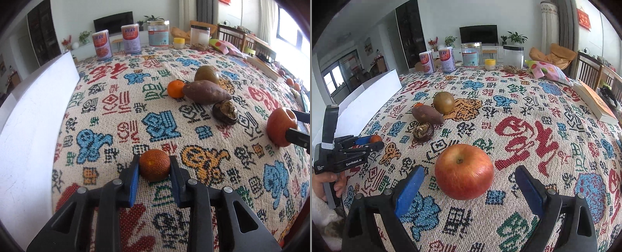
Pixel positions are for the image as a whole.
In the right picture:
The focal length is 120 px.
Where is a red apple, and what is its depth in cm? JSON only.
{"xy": [464, 171], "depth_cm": 10.7}
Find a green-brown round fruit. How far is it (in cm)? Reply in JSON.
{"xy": [444, 102], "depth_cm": 23.9}
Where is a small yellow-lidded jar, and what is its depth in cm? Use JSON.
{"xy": [490, 64], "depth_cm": 43.4}
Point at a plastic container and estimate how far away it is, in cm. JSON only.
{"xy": [513, 56], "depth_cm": 37.0}
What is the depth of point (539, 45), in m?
1.781
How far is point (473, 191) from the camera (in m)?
0.107
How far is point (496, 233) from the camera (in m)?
0.101
